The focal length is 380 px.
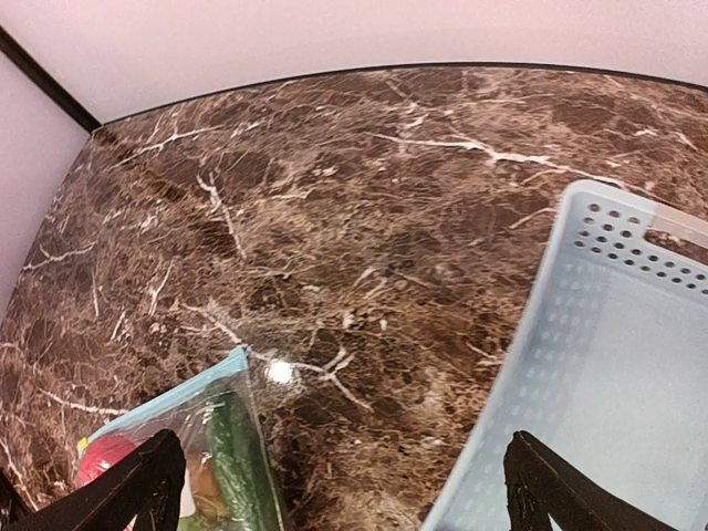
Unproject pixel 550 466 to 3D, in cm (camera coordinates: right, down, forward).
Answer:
(4.8, 4.6, 7.1)

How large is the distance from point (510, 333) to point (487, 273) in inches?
2.07

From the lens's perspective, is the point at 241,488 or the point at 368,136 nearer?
the point at 241,488

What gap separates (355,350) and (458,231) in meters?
0.132

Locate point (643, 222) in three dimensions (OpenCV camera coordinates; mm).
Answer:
(196, -28, 193)

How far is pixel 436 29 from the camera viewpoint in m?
0.391

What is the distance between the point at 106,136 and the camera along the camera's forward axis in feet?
2.131

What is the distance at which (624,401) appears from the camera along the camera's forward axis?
0.211 meters

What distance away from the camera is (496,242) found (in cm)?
29.9

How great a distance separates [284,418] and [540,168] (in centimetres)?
31.7

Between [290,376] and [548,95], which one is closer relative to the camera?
[290,376]

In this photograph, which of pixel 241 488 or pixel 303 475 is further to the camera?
pixel 303 475

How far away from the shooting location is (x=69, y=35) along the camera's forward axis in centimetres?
48.2

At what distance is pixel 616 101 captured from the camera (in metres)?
0.313

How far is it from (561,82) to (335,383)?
1.303 feet

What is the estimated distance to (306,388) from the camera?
0.981 feet

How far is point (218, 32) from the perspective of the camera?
462mm
